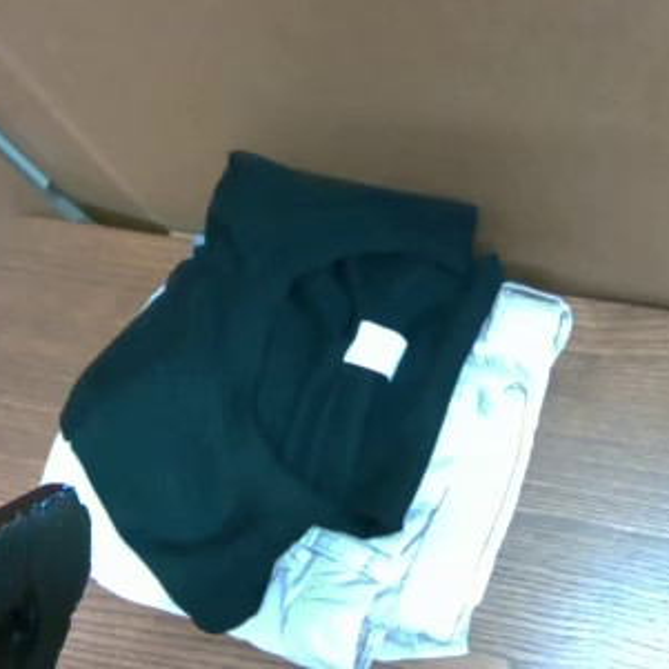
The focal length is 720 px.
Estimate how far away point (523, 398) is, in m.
0.429
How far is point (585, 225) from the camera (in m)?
0.467
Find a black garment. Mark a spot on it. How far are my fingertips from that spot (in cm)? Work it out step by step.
Where the fingertips would meet: at (431, 526), depth ≈ 9.5 cm
Black garment: at (245, 438), depth ≈ 37.4 cm
Forward = object depth - fingertip depth = 37.4 - 9.5 = 27.9 cm
Right of the fingertips ≈ -9.9 cm
Down from the fingertips ≈ 5.3 cm
Total distance = sqrt(forward^2 + right^2 + down^2) = sqrt(27.9^2 + (-9.9)^2 + 5.3^2) = 30.1 cm
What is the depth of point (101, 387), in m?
0.374
